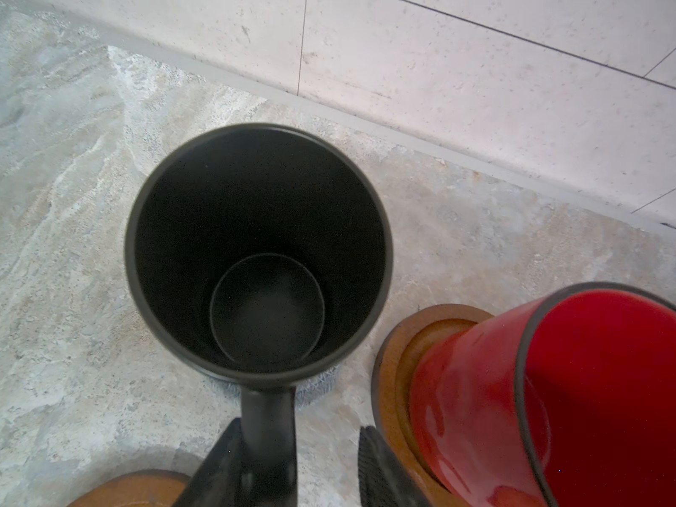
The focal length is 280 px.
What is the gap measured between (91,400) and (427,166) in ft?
0.916

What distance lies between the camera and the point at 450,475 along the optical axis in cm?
13.0

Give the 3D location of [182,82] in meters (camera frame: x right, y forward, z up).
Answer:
(-0.136, 0.241, 0.140)

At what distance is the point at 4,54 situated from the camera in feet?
0.712

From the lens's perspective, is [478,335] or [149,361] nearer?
[478,335]

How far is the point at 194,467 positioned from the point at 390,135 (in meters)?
0.276

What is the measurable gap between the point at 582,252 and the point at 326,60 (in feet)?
0.834

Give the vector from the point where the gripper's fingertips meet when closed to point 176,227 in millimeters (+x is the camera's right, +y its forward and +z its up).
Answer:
(-47, 9, 65)

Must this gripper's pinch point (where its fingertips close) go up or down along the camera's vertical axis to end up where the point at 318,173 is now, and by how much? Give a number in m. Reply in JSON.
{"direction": "up", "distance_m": 0.084}

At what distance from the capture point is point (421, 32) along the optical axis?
0.747 feet

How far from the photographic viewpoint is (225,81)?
0.261m

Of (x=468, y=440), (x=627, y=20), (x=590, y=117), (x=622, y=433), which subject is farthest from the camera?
(x=590, y=117)

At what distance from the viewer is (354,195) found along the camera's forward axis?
106mm

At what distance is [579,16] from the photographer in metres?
0.206

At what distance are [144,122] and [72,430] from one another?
20.7 cm

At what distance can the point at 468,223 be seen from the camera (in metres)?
0.238

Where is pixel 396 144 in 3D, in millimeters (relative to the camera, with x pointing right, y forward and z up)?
(48, 257, 87)

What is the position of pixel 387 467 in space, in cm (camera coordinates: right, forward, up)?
(1.2, 7.3, -5.1)

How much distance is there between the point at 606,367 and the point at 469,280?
0.088m

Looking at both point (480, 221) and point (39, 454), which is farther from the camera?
point (480, 221)

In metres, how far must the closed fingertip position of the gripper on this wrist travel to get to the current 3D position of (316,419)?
0.078

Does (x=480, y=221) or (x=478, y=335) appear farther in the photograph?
(x=480, y=221)

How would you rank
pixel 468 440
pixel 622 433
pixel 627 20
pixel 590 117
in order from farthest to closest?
pixel 590 117 > pixel 627 20 > pixel 622 433 > pixel 468 440

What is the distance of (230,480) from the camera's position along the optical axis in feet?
0.227

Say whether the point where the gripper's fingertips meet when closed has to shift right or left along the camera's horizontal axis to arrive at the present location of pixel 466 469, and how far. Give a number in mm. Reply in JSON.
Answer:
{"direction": "right", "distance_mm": 62}

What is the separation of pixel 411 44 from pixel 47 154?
285 mm

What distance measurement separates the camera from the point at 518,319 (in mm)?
110
